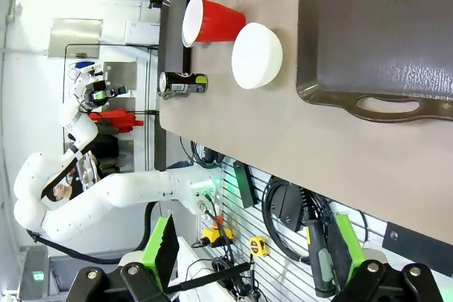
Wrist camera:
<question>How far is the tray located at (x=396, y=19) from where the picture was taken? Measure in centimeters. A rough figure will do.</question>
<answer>about 28 centimeters</answer>
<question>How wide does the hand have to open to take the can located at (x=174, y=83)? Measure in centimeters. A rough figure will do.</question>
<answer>about 5 centimeters</answer>
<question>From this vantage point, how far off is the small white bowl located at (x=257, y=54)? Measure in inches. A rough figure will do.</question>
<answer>about 18 inches</answer>
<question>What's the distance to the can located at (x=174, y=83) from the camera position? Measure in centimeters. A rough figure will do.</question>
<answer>about 67 centimeters</answer>
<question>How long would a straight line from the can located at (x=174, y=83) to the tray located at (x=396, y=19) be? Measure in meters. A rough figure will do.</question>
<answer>about 0.52 meters</answer>
